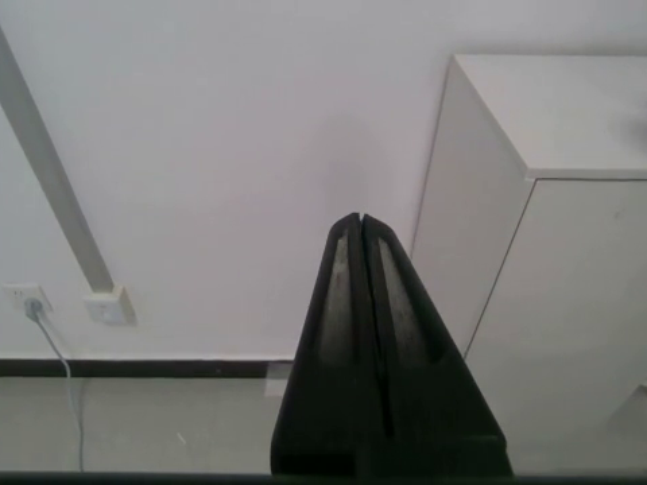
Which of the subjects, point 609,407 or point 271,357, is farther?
point 271,357

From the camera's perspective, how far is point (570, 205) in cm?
33.2

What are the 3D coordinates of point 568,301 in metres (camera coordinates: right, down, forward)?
(0.226, 0.054, 0.409)

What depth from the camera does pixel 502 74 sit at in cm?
45.7

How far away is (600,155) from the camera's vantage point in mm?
330

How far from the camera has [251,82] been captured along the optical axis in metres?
0.55

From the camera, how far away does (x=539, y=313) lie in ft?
1.37

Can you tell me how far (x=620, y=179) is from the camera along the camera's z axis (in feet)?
1.05

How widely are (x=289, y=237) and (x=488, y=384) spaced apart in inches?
14.32

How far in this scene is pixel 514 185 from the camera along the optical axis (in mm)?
350

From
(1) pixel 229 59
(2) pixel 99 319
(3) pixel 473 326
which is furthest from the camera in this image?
(2) pixel 99 319

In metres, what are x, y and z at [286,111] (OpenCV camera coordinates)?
(-0.048, -0.168, 0.573)

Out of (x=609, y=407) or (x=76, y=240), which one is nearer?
(x=609, y=407)

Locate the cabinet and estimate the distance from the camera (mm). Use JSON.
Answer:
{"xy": [569, 256], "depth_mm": 367}

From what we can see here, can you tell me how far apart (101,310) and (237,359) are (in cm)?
29.0

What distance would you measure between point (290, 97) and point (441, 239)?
26.0cm

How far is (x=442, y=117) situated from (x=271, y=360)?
2.041ft

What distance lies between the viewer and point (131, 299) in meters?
0.81
